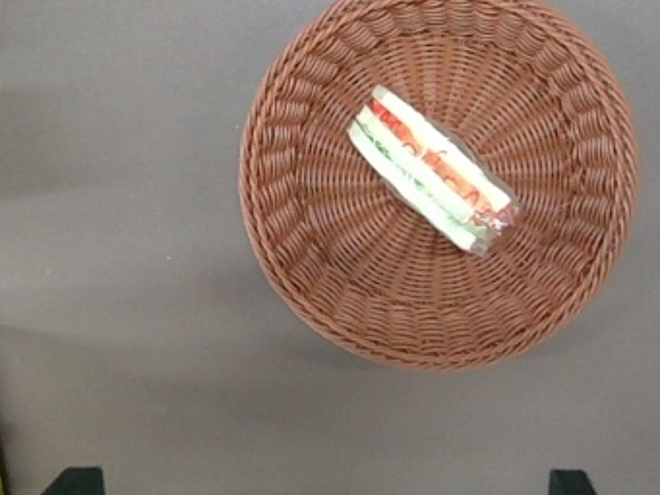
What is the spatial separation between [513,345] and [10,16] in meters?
0.469

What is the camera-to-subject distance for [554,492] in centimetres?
13.6

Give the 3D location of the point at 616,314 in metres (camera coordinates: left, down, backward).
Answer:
(-0.238, 0.056, -0.607)

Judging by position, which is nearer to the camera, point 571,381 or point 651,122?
point 651,122

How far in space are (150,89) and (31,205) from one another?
141 mm

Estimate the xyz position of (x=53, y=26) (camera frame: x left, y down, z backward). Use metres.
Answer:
(0.216, -0.174, -0.604)

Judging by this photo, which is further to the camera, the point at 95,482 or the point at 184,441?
the point at 184,441

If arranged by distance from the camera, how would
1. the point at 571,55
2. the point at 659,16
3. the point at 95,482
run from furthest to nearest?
the point at 659,16 > the point at 571,55 > the point at 95,482

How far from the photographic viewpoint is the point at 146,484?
26.93 inches

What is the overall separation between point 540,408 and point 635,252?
6.12 inches

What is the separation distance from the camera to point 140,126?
0.614 metres

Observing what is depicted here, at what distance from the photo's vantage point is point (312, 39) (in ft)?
1.734

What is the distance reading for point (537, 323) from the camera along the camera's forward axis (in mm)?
567

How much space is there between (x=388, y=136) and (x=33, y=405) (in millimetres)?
397

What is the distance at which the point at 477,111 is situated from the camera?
564 millimetres

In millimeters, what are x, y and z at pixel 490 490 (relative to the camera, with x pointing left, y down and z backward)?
(-142, 214, -652)

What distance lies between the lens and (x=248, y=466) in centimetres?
67.1

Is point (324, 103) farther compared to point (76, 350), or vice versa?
point (76, 350)

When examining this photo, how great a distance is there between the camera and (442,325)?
1.951 ft

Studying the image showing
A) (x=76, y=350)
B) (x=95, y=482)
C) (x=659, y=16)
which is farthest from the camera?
(x=76, y=350)

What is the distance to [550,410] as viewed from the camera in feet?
2.070

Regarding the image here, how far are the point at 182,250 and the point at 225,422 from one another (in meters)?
0.156

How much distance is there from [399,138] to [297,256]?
0.128 m
